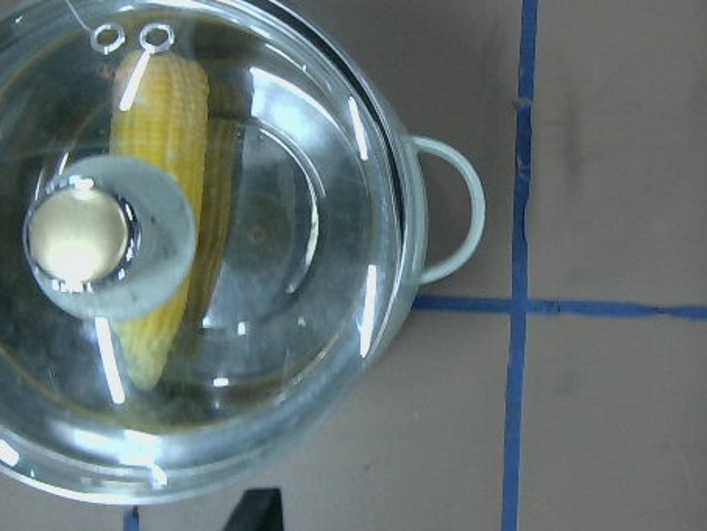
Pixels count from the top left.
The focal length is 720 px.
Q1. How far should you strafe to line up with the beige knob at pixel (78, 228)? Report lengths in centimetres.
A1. left 15.2cm

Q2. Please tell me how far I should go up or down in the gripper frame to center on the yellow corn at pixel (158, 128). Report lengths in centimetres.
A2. up 9.4cm

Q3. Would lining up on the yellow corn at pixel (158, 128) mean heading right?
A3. nope

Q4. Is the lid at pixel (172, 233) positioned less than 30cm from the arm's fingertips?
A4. yep

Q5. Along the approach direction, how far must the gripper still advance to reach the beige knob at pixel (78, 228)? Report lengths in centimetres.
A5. 12.0cm

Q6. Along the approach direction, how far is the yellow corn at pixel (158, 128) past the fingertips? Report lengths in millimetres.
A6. 222mm

